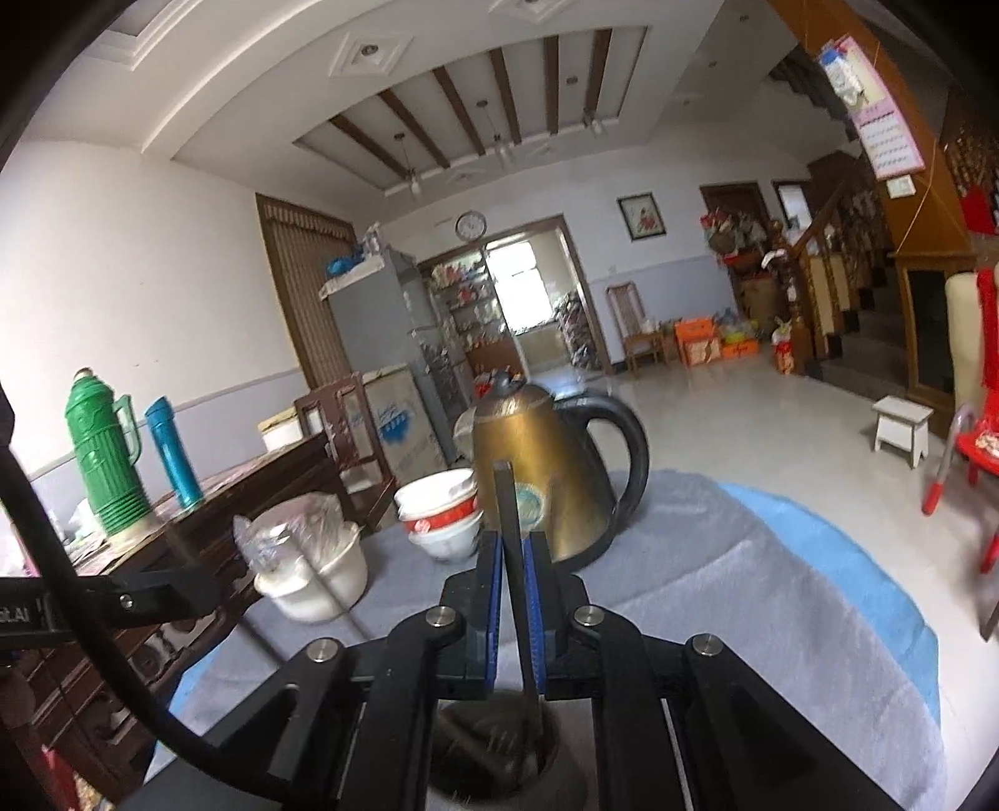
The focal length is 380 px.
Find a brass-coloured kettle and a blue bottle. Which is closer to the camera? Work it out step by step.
Brass-coloured kettle: pixel (529, 429), depth ≈ 40.1 cm
Blue bottle: pixel (188, 491), depth ≈ 57.4 cm
Depths: 40.1 < 57.4
Closer: brass-coloured kettle
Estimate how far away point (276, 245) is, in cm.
221.7
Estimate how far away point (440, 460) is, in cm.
275.6
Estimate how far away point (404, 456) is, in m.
2.189
